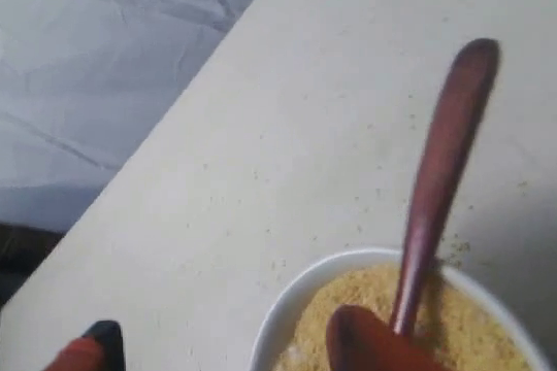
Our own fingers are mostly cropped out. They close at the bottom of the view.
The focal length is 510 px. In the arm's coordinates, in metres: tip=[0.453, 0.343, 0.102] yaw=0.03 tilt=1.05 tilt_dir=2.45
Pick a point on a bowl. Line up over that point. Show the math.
Bowl: pixel (270, 341)
Going straight down, the gripper lands at: (482, 359)
Error right in the image ~ -0.063 m
Error up in the image ~ 0.006 m
Image right, in the arm's axes = (cos(yaw), sin(yaw)) = (cos(0.03), sin(0.03)) = (1.000, 0.030)
Image up, in the arm's axes = (-sin(yaw), cos(yaw)) = (-0.030, 1.000)
Move = error right * image right + error up * image up = -0.063 * (1.000, 0.030) + 0.006 * (-0.030, 1.000) = (-0.063, 0.004) m
New position = tip + move = (0.453, 0.343) + (-0.063, 0.004) = (0.390, 0.347) m
Length of the move = sqrt((-0.063)**2 + 0.004**2) = 0.063 m
Lined up before the move (within 0.02 m)? 0.063 >= 0.02, so no
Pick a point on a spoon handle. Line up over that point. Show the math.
Spoon handle: pixel (438, 166)
Going straight down, the gripper lands at: (482, 359)
Error right in the image ~ 0.024 m (measured in the arm's xy plane; from this camera angle, the point appears left of the landing spot)
Error up in the image ~ 0.055 m
Image right, in the arm's axes = (cos(yaw), sin(yaw)) = (cos(0.03), sin(0.03)) = (1.000, 0.030)
Image up, in the arm's axes = (-sin(yaw), cos(yaw)) = (-0.030, 1.000)
Move = error right * image right + error up * image up = 0.024 * (1.000, 0.030) + 0.055 * (-0.030, 1.000) = (0.022, 0.056) m
New position = tip + move = (0.453, 0.343) + (0.022, 0.056) = (0.475, 0.399) m
Length of the move = sqrt(0.022**2 + 0.056**2) = 0.060 m
Lined up before the move (within 0.02 m)? 0.060 >= 0.02, so no
